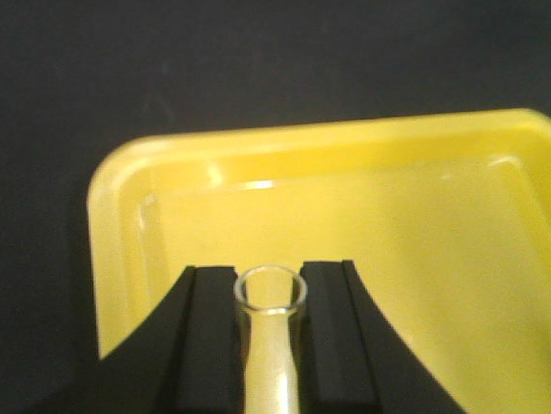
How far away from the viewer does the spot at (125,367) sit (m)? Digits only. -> 0.074
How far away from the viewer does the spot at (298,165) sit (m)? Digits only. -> 0.293
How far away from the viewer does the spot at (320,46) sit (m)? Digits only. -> 0.351
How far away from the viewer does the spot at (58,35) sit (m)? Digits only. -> 0.295
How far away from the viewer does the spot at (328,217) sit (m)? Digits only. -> 0.303
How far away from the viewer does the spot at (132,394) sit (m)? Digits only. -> 0.067
